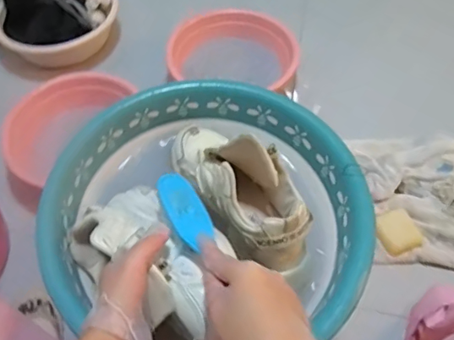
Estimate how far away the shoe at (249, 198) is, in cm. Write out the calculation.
Edge pixels: (192, 125), (297, 266)
Actual size across the view ≈ 20.8 cm
Size in the image = √((297 - 192)² + (266 - 125)²) = 176 px
Focal length ≈ 480 px
Distance from the camera = focal length · actual size / size in the image = 480 · 20.8 / 176 = 56.7 cm
